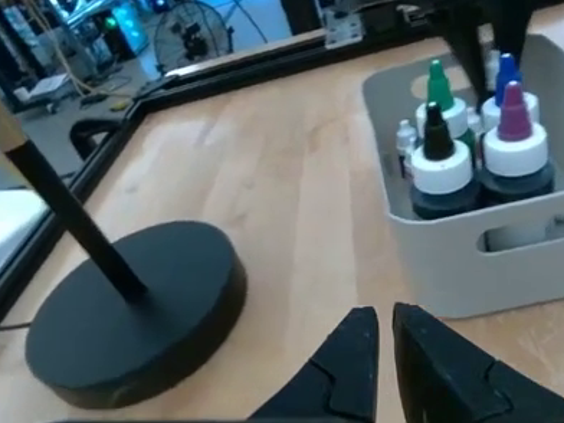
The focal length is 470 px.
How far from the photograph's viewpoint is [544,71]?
1.041 ft

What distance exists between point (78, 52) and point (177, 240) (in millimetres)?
4419

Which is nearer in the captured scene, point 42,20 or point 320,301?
point 320,301

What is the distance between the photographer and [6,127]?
0.844 ft

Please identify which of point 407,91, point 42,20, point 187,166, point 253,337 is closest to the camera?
point 253,337

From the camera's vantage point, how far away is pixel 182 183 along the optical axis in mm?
501

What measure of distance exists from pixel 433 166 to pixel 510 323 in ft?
0.341

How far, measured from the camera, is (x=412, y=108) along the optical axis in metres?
0.364

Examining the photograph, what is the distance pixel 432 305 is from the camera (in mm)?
252

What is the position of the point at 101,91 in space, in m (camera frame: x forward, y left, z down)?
(3.984, 1.439, -0.961)

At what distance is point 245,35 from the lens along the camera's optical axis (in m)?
3.240

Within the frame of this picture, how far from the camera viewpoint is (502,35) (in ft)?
1.027

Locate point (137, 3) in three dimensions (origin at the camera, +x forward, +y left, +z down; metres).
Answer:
(4.270, 1.233, -1.791)

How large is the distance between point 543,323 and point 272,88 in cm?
48.5

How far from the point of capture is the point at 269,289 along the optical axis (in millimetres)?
329

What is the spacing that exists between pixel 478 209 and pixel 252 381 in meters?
0.160

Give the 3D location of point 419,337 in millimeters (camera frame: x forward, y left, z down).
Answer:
(81, -25, 23)

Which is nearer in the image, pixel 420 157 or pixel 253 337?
pixel 420 157

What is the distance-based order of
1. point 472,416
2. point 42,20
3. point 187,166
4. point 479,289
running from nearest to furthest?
point 472,416 → point 479,289 → point 187,166 → point 42,20

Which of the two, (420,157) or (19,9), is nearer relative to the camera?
(420,157)

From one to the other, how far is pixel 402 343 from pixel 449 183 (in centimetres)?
13.7

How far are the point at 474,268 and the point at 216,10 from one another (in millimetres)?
3438

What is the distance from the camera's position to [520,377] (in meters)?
0.064
